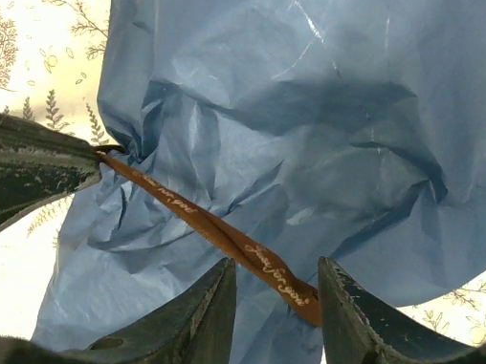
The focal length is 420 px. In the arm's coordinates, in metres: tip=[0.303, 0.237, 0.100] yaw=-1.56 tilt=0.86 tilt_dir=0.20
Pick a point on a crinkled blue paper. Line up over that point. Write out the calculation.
Crinkled blue paper: pixel (388, 120)
Spot straight below the gripper: (278, 265)
Error right in the picture ~ 0.040 m
Error up in the picture ~ 0.053 m
Picture right, in the arm's axes = (cos(yaw), sin(yaw)) = (cos(-1.56), sin(-1.56)) = (0.011, -1.000)
Picture up, in the arm's axes = (-sin(yaw), cos(yaw)) = (1.000, 0.011)
Move = error right * picture right + error up * picture up = 0.040 * (0.011, -1.000) + 0.053 * (1.000, 0.011) = (0.053, -0.039) m
Target = tip + move = (0.303, 0.237) + (0.053, -0.039) = (0.356, 0.198) m
Length of the move = sqrt(0.053**2 + (-0.039)**2) = 0.066 m
Lined up to begin with (within 0.02 m)? 0.066 >= 0.02, so no
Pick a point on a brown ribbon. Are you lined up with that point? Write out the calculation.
Brown ribbon: pixel (245, 250)
Spot straight below the gripper: (278, 265)
Error right in the picture ~ -0.013 m
Error up in the picture ~ 0.005 m
Picture right, in the arm's axes = (cos(yaw), sin(yaw)) = (cos(-1.56), sin(-1.56)) = (0.011, -1.000)
Picture up, in the arm's axes = (-sin(yaw), cos(yaw)) = (1.000, 0.011)
Move = error right * picture right + error up * picture up = -0.013 * (0.011, -1.000) + 0.005 * (1.000, 0.011) = (0.005, 0.013) m
Target = tip + move = (0.303, 0.237) + (0.005, 0.013) = (0.308, 0.250) m
Length of the move = sqrt(0.005**2 + 0.013**2) = 0.014 m
Lined up (within 0.02 m)? 0.014 < 0.02, so yes
